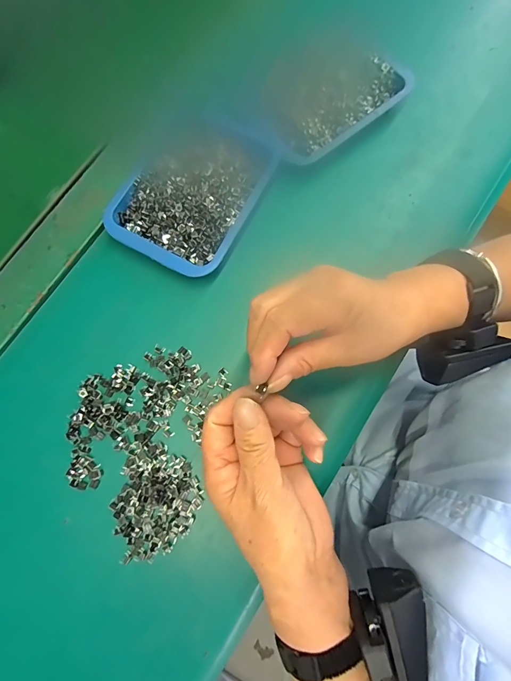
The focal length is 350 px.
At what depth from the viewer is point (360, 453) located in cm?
41.1

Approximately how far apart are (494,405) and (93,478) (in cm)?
30.9

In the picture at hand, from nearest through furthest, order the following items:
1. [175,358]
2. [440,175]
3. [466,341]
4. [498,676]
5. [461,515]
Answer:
[498,676] → [461,515] → [466,341] → [175,358] → [440,175]

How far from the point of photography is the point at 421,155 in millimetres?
352

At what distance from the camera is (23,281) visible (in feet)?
1.066

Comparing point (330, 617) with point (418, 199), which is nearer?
point (330, 617)

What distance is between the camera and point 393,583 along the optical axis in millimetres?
219

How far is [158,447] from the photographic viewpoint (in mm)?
297

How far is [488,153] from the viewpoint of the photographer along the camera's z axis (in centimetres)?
35.9

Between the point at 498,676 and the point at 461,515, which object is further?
the point at 461,515

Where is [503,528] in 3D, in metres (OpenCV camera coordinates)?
(0.131, 0.099, 0.187)

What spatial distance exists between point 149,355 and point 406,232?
266 millimetres

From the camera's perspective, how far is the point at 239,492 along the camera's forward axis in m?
0.208

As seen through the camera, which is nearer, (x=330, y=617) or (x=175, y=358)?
(x=330, y=617)

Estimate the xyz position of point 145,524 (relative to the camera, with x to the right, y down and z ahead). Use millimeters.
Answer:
(-88, 148, 284)

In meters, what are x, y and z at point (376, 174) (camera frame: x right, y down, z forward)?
(0.119, -0.164, 0.348)

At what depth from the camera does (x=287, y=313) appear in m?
0.197

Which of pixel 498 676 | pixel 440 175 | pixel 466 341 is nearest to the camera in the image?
pixel 498 676

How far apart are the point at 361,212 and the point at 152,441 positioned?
0.933 ft

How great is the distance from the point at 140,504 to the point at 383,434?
0.891 feet

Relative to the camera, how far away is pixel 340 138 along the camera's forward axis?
0.338 m

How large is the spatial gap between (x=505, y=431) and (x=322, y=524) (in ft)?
0.433

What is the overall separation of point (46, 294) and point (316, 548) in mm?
308
